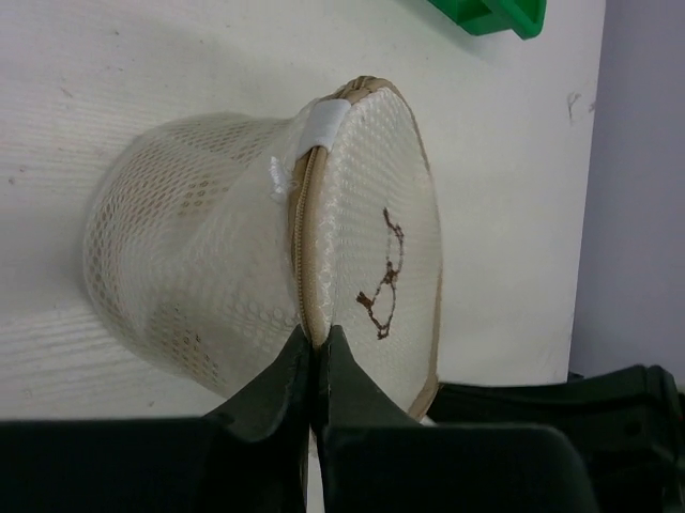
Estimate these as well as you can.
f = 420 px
1. What depth would a depth sensor at the camera report for pixel <257, 103>? In centimetres, please. No need to be exact. Say it as you would aloud.
twenty-seven centimetres
2. Camera distance of pixel <119, 197>? In centimetres, please. No need to be exact. Say it as you would aloud.
twenty-one centimetres
3. Depth to pixel <374, 102>, please. In centimetres, please. No need to be exact. Say it as you would aloud.
fifteen centimetres
4. I need to know which is nearer the camera, pixel <212, 21> or pixel <656, 255>.
pixel <212, 21>
5. How far does the camera sit from pixel <12, 386>? In centimetres, please. No need to be exact. Say it as you would aloud.
twenty centimetres
6. Compute the depth of pixel <240, 399> in camera coordinates. In centimetres, please. No need to be exact. Say it as you would aloud.
eight centimetres
